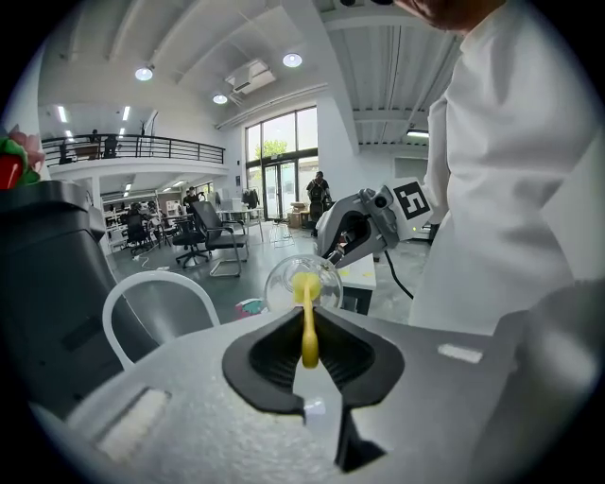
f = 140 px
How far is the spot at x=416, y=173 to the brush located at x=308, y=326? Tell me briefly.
~495 cm
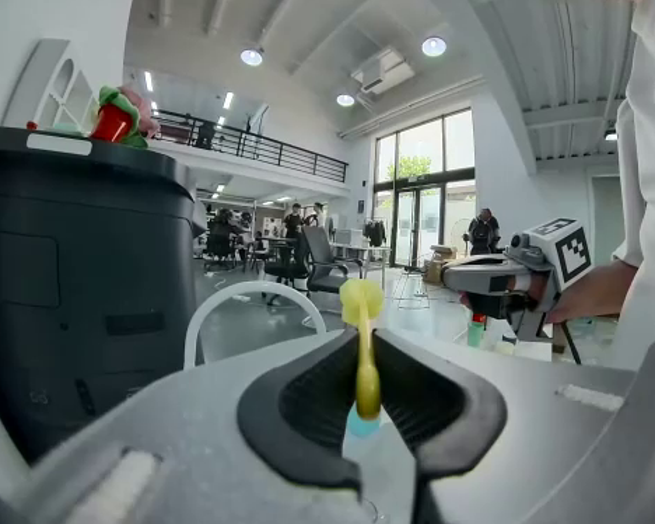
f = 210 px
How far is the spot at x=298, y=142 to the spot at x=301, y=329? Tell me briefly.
~531 cm
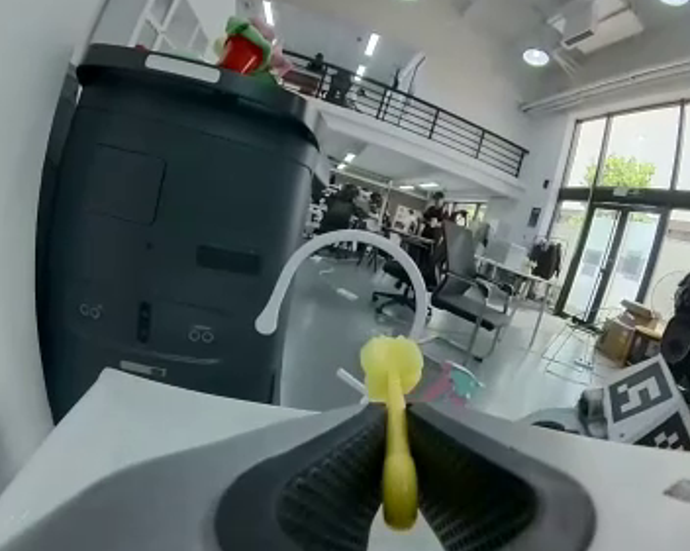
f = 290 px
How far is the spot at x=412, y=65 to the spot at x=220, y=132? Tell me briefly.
~593 cm
